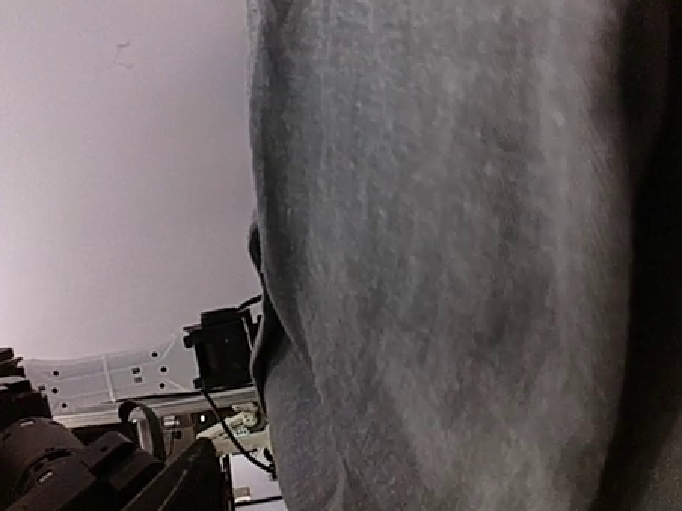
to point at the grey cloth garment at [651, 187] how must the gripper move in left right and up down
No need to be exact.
Right 3cm and up 7cm

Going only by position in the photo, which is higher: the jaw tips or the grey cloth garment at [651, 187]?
The grey cloth garment at [651, 187]

